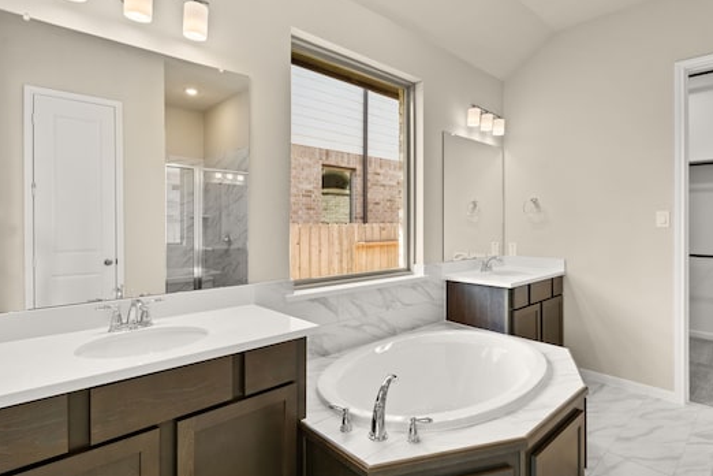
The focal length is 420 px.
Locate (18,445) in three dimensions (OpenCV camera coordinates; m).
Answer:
(-0.82, 0.50, 1.04)

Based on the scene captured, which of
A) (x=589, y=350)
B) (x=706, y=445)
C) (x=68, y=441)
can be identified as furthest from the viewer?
(x=589, y=350)

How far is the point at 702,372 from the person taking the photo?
336 cm

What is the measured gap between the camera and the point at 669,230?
2.83m

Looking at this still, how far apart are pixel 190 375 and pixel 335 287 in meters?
1.18

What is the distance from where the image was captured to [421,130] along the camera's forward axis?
9.40ft

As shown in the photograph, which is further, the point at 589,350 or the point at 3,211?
the point at 589,350

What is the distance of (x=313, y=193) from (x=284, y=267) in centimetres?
52

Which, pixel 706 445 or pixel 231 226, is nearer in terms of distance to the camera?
pixel 231 226

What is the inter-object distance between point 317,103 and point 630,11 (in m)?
2.39

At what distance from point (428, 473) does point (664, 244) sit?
249cm

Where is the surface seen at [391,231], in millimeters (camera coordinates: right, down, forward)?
(239, -47, 2879)

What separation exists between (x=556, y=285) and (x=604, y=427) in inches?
41.9

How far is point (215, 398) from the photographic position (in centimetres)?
137

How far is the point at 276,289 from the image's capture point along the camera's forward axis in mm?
2101

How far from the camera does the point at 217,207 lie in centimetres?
191

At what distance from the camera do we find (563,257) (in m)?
3.38

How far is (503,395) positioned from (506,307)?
1.07 m

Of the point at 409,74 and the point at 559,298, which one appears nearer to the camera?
the point at 409,74

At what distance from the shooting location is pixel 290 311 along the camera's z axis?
2.16 metres

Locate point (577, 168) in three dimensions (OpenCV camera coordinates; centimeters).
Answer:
(173, -54, 325)

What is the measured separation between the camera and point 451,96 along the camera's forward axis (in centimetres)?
310

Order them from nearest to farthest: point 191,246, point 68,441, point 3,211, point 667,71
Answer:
point 68,441 → point 3,211 → point 191,246 → point 667,71
